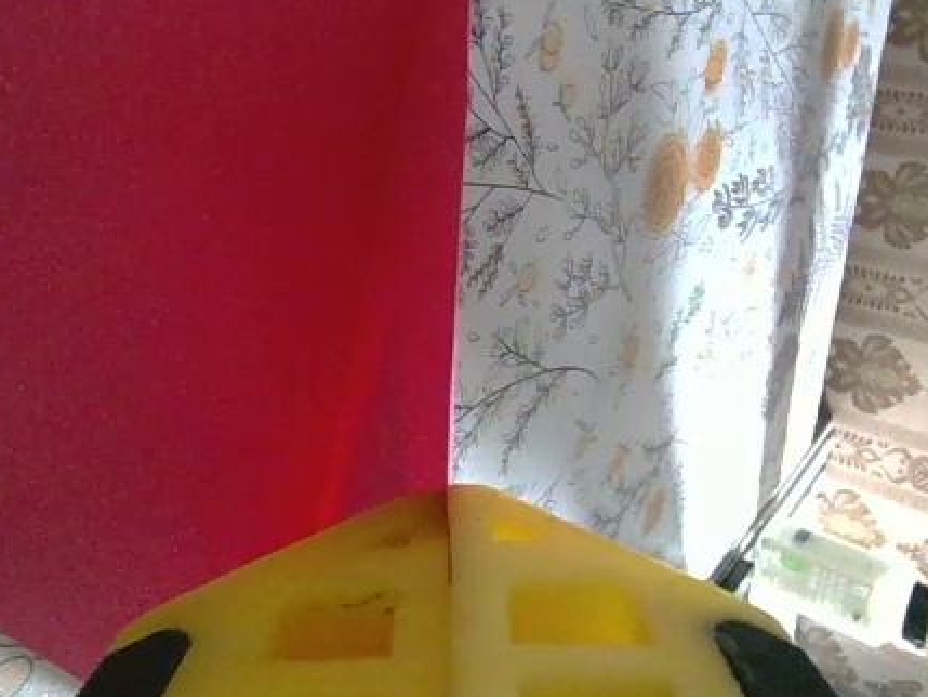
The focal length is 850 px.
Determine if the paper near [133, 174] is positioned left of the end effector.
yes

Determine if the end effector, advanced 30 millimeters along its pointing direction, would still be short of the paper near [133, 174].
yes

